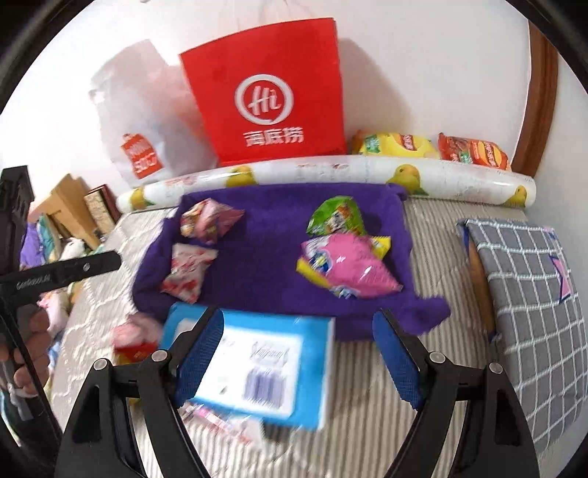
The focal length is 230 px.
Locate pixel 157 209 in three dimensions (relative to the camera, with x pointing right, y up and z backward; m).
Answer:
(-0.299, 0.086, -0.405)

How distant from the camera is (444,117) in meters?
0.337

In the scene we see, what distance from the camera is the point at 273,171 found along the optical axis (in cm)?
31.8

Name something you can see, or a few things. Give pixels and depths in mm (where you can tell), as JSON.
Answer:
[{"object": "red paper bag", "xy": [268, 92], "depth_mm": 262}, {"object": "green packet", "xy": [336, 217], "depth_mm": 261}, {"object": "grey checked pillow", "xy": [533, 305]}, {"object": "pink-and-yellow packet", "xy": [349, 268], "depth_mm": 202}, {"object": "purple towel", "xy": [264, 253], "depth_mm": 292}, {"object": "blue box", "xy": [257, 367], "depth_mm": 152}]

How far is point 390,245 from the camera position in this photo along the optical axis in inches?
9.94

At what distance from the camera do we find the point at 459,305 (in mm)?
212

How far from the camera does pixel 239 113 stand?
11.58 inches

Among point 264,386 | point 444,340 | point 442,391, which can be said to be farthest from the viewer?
point 444,340

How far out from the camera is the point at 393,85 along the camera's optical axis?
0.316 m

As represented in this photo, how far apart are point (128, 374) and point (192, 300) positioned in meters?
0.203

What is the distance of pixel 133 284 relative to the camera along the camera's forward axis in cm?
24.1

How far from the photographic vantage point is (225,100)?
275 millimetres

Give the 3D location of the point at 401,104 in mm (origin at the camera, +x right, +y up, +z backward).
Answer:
(201, 286, -343)

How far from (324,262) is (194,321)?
0.133m

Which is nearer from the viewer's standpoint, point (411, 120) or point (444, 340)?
point (444, 340)

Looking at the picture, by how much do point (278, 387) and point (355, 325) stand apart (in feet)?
0.279

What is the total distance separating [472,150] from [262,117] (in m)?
0.399

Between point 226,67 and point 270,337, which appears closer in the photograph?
point 270,337
